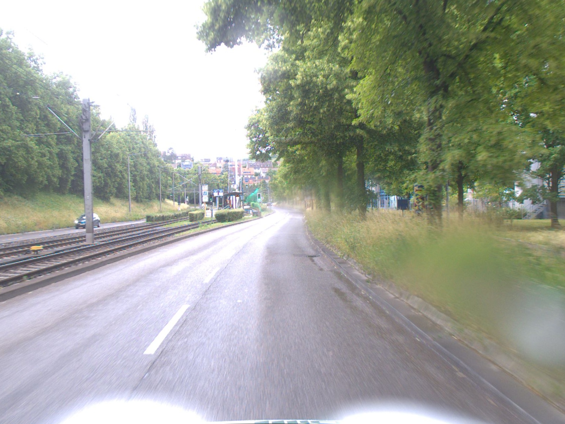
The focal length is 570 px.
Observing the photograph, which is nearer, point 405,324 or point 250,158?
point 405,324

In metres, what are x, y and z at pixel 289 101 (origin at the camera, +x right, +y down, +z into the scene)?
(0.26, -3.66, 19.91)

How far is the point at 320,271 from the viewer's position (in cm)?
1473

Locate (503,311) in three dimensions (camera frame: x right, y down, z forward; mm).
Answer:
(2216, 955, 5776)

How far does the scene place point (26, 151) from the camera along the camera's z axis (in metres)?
53.7

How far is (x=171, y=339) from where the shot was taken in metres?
6.85

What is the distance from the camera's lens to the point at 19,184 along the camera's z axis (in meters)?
59.7

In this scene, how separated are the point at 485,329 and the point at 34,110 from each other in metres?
61.7

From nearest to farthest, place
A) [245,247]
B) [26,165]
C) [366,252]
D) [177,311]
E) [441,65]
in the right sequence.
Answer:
[177,311], [441,65], [366,252], [245,247], [26,165]

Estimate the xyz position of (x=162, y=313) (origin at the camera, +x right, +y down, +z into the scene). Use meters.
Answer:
(-1.79, 1.43, 8.44)

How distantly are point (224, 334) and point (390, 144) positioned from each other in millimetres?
13917

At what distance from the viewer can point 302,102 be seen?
18.6m

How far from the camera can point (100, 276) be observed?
13.2 meters

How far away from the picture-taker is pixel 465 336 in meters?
6.48

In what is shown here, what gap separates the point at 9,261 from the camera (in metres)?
18.0

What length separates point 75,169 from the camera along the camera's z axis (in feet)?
244

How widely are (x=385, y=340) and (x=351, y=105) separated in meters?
14.0

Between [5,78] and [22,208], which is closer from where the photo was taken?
[22,208]

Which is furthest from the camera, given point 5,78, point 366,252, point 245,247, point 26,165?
point 5,78

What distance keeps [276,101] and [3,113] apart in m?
42.5

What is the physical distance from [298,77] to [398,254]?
9650 millimetres

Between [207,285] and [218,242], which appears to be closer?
[207,285]

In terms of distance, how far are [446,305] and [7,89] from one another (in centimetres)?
5608
